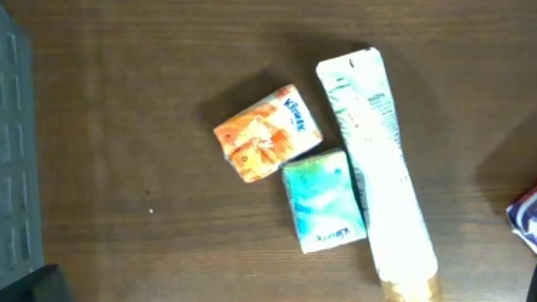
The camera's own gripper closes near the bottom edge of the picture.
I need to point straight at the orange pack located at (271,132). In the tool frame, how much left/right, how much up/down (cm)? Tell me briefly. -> The gripper should go 2.6 centimetres left and 9.8 centimetres down.
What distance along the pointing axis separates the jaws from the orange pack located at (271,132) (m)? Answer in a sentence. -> The orange pack located at (271,132) lies ahead of the gripper tips, along the gripper axis, by 0.261 metres.
